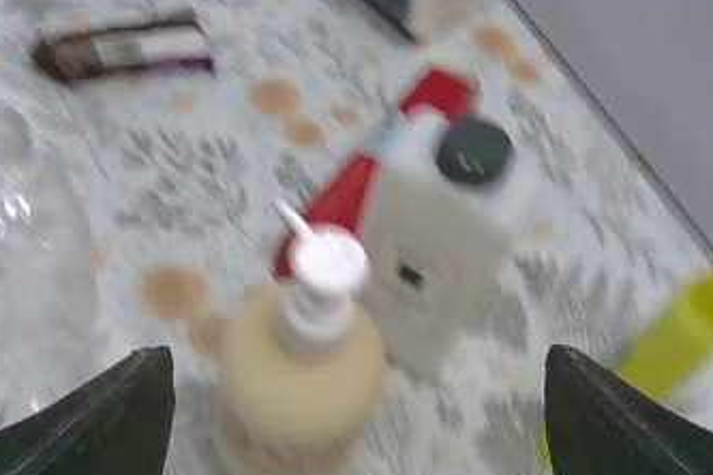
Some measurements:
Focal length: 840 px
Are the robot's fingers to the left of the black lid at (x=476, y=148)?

yes

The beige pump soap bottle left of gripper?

yes

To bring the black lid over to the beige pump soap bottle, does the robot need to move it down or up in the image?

down

